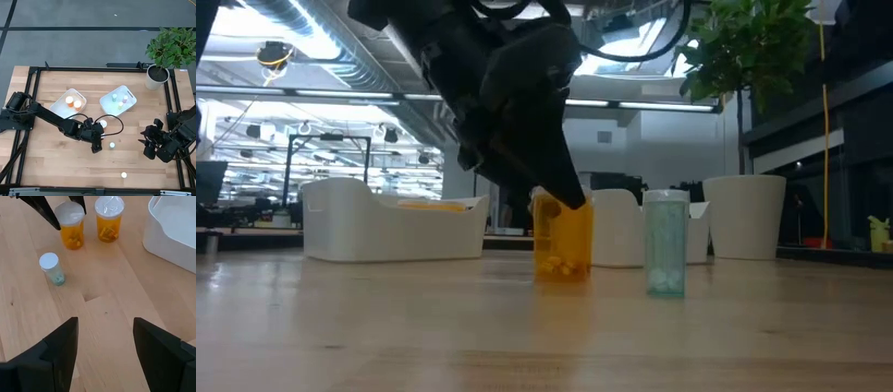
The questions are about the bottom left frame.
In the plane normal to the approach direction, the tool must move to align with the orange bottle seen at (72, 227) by 41 millimetres left and 56 millimetres up.
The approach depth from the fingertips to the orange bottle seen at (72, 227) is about 190 millimetres.
